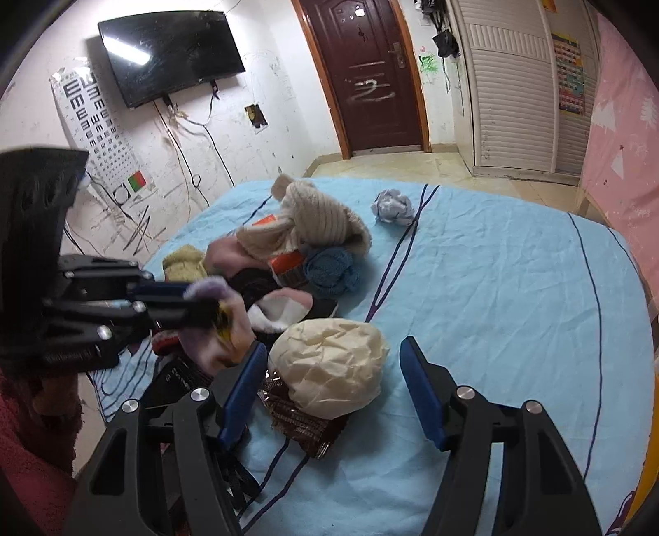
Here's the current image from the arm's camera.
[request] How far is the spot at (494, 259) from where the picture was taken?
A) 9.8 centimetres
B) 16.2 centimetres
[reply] B
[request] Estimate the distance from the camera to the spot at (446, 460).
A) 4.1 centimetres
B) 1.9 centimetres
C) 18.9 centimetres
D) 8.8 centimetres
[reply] D
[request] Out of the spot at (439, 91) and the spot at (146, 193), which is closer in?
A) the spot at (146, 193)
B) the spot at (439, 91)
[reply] A
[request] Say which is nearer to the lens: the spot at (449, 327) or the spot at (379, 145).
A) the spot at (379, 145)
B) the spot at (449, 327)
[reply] B
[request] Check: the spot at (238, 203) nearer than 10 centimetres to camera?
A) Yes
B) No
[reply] B
